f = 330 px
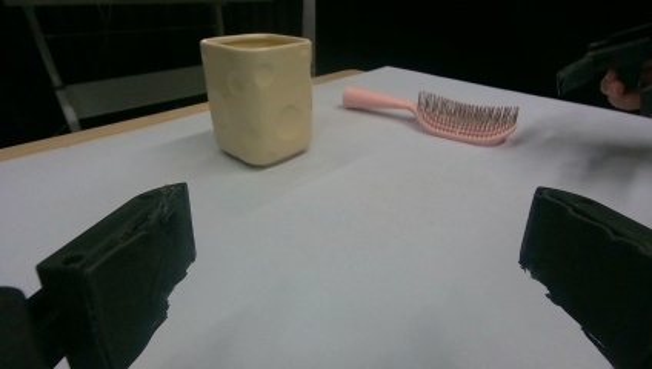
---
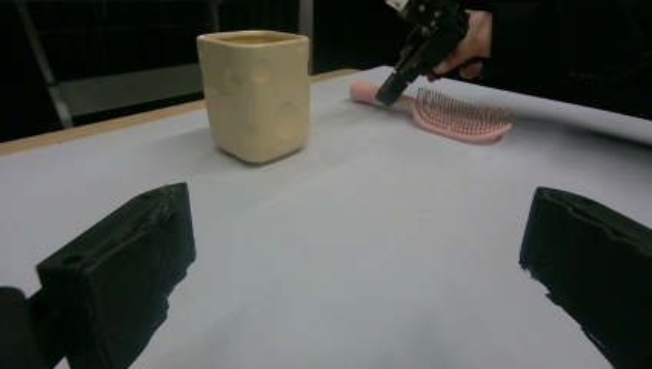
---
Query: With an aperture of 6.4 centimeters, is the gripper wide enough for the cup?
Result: No.
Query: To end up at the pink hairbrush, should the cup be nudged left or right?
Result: right
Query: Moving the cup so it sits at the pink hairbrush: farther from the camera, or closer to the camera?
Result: farther
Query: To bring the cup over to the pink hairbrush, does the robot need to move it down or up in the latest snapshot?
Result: down
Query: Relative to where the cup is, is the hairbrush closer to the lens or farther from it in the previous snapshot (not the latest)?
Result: farther
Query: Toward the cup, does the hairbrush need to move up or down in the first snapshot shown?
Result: up
